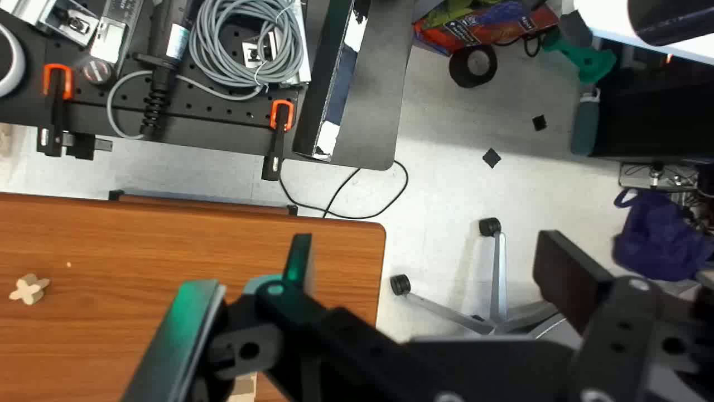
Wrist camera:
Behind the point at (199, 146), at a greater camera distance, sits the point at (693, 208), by 109 cm.
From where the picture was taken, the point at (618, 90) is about 146 cm away.
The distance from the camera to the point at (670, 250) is 157 cm.
